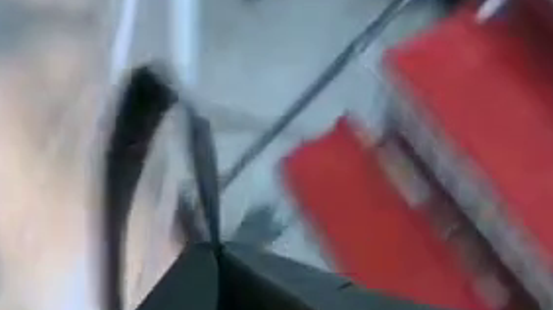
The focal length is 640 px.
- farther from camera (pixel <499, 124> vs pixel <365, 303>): pixel <499, 124>
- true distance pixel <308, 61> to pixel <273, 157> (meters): 2.3
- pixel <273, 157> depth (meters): 1.5
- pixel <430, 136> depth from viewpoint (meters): 1.3
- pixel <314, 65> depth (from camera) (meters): 3.8
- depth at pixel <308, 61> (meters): 3.7
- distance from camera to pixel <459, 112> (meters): 1.3
